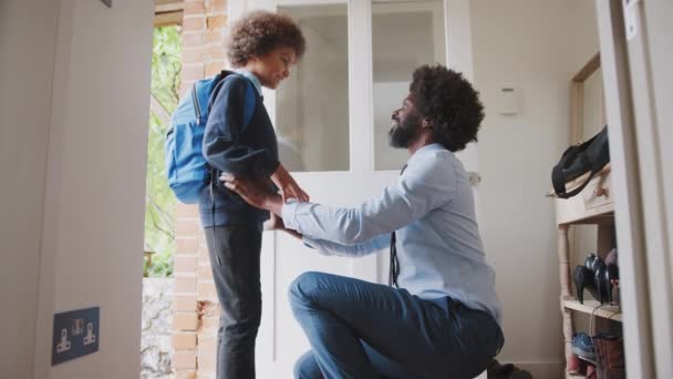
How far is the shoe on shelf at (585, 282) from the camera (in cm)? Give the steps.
Edge pixels: (576, 265), (582, 303)
Real span across the line of sight: about 15.2 cm
Apparent span = sqrt((582 - 576)^2 + (303 - 265)^2) = 38 px
Focal length: about 490 px
Depth = focal length * real span / apparent span = 490 * 15.2 / 38 = 196.0 cm
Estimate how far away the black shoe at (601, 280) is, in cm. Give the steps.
Edge pixels: (599, 258), (602, 302)
Real span across the line of sight: about 16.9 cm
Apparent span = sqrt((602 - 599)^2 + (302 - 258)^2) = 44 px
Depth = focal length * real span / apparent span = 490 * 16.9 / 44 = 188.2 cm
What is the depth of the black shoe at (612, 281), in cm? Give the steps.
Edge pixels: (611, 263), (613, 303)
Real span across the line of sight: about 14.9 cm
Apparent span = sqrt((613 - 611)^2 + (303 - 263)^2) = 40 px
Depth = focal length * real span / apparent span = 490 * 14.9 / 40 = 182.5 cm
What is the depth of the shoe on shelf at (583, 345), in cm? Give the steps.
Edge pixels: (583, 332), (583, 360)
Real span across the line of sight: about 11.5 cm
Apparent span = 360 - 332 = 28 px
Depth = focal length * real span / apparent span = 490 * 11.5 / 28 = 201.2 cm
